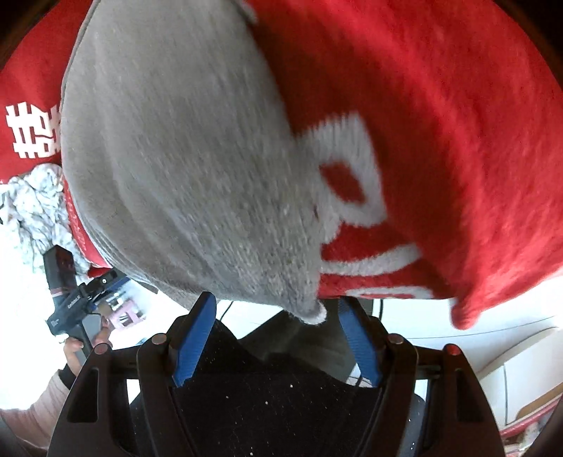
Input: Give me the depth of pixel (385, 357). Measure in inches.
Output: 2.6 in.
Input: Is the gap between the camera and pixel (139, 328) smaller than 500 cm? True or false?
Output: True.
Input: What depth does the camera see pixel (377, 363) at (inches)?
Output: 2.5 in.
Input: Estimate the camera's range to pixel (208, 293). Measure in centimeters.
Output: 11.2 cm.
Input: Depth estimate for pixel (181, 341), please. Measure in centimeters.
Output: 7.4 cm.
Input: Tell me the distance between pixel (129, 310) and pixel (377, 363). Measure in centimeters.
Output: 318.3 cm.
